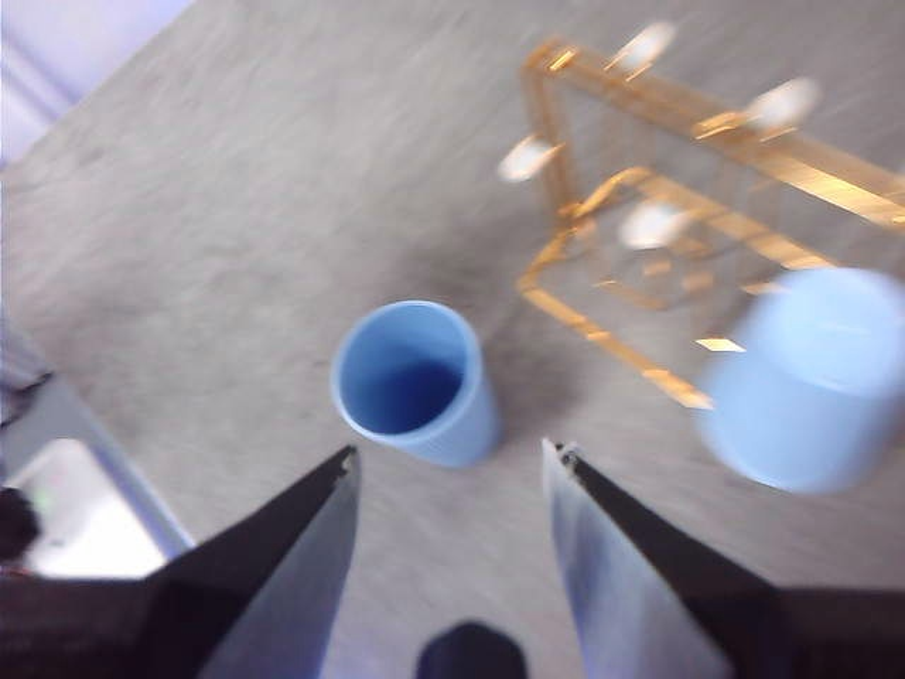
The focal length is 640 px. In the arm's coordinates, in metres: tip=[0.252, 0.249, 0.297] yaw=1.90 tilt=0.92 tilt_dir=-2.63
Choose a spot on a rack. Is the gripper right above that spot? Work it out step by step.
Rack: pixel (666, 225)
Going straight down, the gripper lands at: (567, 622)
Error right in the picture ≈ 0.068 m
Error up in the picture ≈ 0.151 m
Picture right, in the arm's axes = (cos(yaw), sin(yaw)) = (cos(1.90), sin(1.90)) = (-0.323, 0.946)
Picture up, in the arm's axes = (-sin(yaw), cos(yaw)) = (-0.946, -0.323)
Move = error right × picture right + error up × picture up = 0.068 × (-0.323, 0.946) + 0.151 × (-0.946, -0.323) = (-0.165, 0.016) m
Target = tip + move = (0.252, 0.249) + (-0.165, 0.016) = (0.087, 0.265) m
Distance to move = √((-0.165)² + 0.016²) = 0.166 m
Lined up (within 0.02 m)? 0.166 ≥ 0.02, so no
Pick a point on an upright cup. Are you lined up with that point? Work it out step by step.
Upright cup: pixel (412, 382)
Going straight down, the gripper lands at: (567, 622)
Error right in the picture ≈ -0.087 m
Error up in the picture ≈ 0.139 m
Picture right, in the arm's axes = (cos(yaw), sin(yaw)) = (cos(1.90), sin(1.90)) = (-0.323, 0.946)
Picture up, in the arm's axes = (-sin(yaw), cos(yaw)) = (-0.946, -0.323)
Move = error right × picture right + error up × picture up = -0.087 × (-0.323, 0.946) + 0.139 × (-0.946, -0.323) = (-0.103, -0.127) m
Target = tip + move = (0.252, 0.249) + (-0.103, -0.127) = (0.149, 0.122) m
Distance to move = √((-0.103)² + (-0.127)²) = 0.164 m
Lined up (within 0.02 m)? 0.164 ≥ 0.02, so no
